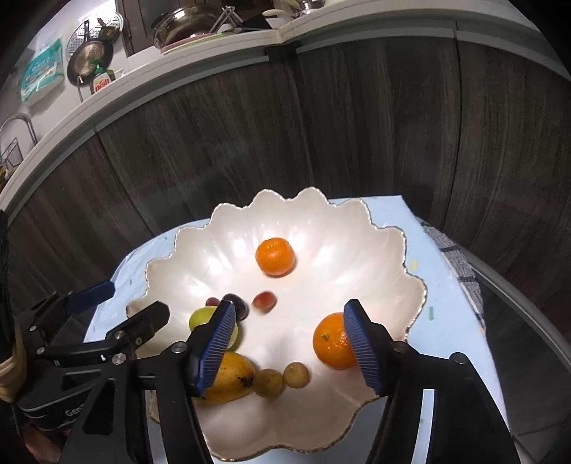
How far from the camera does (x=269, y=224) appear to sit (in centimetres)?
28.2

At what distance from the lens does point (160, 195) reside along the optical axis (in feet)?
1.337

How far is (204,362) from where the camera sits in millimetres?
69

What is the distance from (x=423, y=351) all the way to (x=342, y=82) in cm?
41.8

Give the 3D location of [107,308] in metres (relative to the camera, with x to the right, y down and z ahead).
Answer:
(-0.312, 0.109, 0.272)

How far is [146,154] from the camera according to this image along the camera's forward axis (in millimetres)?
346

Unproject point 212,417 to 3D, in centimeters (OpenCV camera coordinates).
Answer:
(-6.3, 14.2, 13.2)

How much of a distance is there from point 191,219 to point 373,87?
461 millimetres

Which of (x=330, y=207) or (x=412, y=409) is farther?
(x=330, y=207)

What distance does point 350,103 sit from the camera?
0.326 metres

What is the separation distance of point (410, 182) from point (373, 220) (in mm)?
112

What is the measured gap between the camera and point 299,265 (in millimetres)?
260

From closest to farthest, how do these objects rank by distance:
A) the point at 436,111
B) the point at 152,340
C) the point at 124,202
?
1. the point at 152,340
2. the point at 436,111
3. the point at 124,202

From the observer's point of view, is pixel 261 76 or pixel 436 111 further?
pixel 261 76

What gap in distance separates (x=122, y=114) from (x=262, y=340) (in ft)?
1.495

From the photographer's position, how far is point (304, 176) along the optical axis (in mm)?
580

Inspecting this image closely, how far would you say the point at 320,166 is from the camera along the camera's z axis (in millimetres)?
533

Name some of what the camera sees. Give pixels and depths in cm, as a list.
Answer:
- red grape (265,301): 22.5 cm
